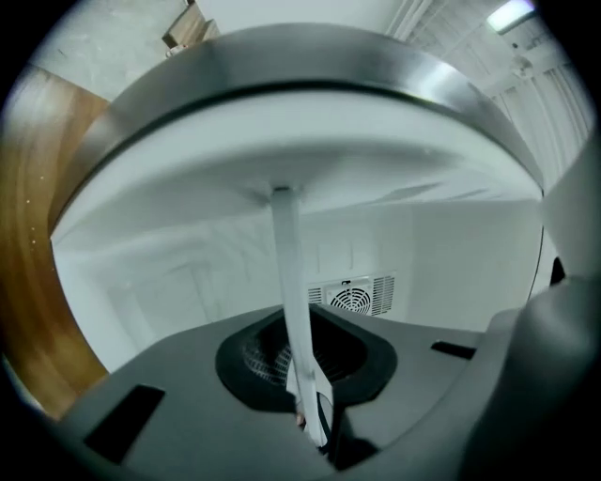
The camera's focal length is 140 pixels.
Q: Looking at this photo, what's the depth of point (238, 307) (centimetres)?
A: Approx. 23.3 cm.
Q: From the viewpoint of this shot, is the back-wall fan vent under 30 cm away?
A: Yep.
